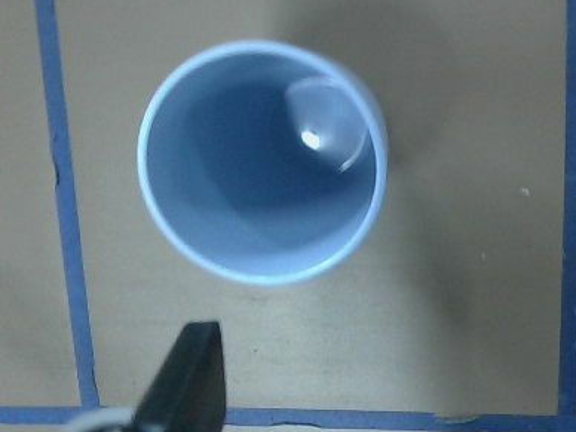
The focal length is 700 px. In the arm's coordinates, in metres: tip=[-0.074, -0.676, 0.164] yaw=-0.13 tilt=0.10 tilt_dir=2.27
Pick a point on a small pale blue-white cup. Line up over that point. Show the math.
Small pale blue-white cup: at (264, 143)
Where the gripper would land: (439, 206)
Error right in the image ≈ -0.078 m
Error up in the image ≈ 0.031 m
Image right, in the arm's axes = (cos(yaw), sin(yaw)) = (cos(-0.13), sin(-0.13)) = (0.992, -0.130)
Image up, in the arm's axes = (-sin(yaw), cos(yaw)) = (0.130, 0.992)
Move = error right × image right + error up × image up = -0.078 × (0.992, -0.130) + 0.031 × (0.130, 0.992) = (-0.073, 0.041) m
New position = tip + move = (-0.074, -0.676) + (-0.073, 0.041) = (-0.147, -0.635) m
Distance to move = √((-0.073)² + 0.041²) = 0.084 m
Lined up to begin with (within 0.02 m)? 0.084 ≥ 0.02, so no
